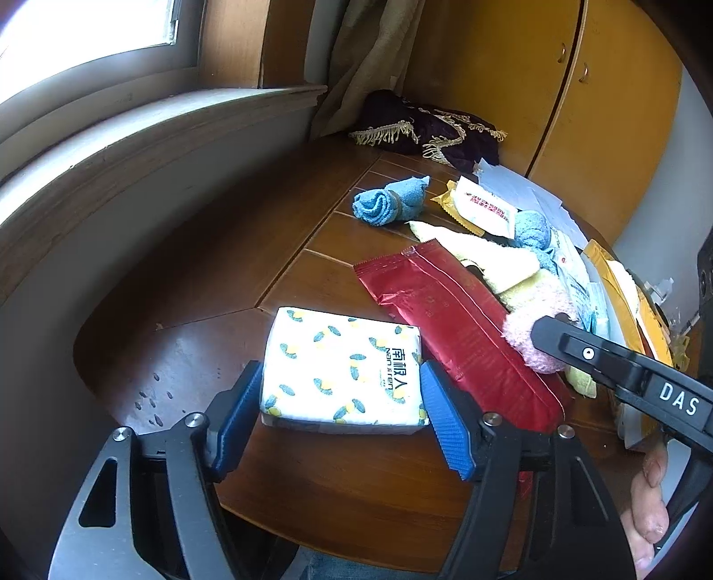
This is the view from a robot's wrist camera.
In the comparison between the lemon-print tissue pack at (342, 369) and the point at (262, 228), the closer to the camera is the lemon-print tissue pack at (342, 369).
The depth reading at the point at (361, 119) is 402 millimetres.
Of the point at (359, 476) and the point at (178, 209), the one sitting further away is the point at (178, 209).
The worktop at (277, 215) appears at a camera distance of 224 millimetres.
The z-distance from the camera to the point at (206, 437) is 67 millimetres.
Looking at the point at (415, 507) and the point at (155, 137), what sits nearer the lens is the point at (415, 507).
